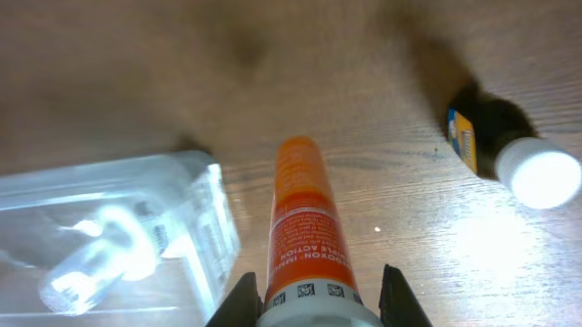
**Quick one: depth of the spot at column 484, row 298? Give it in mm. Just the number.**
316

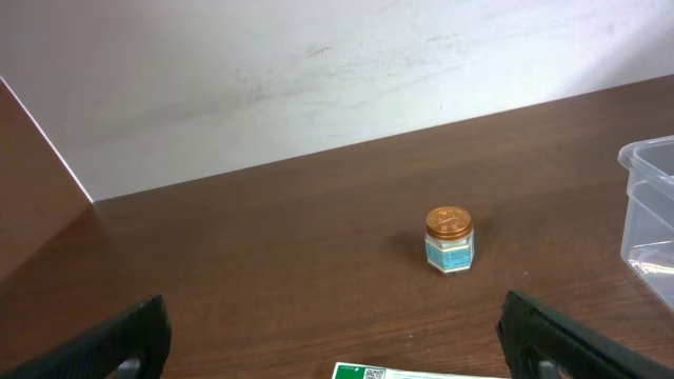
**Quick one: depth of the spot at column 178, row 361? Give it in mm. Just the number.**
304

